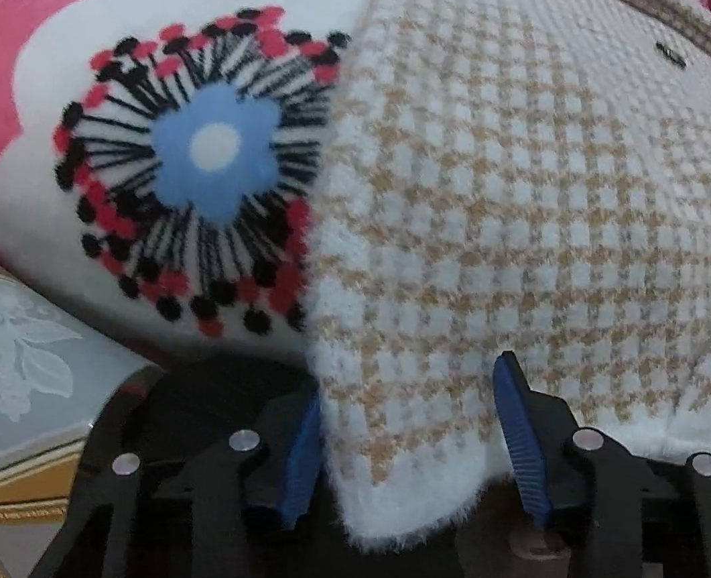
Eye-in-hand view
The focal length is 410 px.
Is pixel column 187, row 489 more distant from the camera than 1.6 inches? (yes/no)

yes

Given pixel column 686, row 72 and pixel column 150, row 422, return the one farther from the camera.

pixel column 686, row 72

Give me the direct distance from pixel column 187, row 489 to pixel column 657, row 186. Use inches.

6.7 inches

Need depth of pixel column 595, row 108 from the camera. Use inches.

5.0 inches

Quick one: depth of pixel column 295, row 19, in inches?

5.5 inches

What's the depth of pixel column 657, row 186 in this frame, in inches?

4.7 inches

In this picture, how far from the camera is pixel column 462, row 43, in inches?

5.0 inches

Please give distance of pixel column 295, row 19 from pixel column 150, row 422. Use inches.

6.1 inches

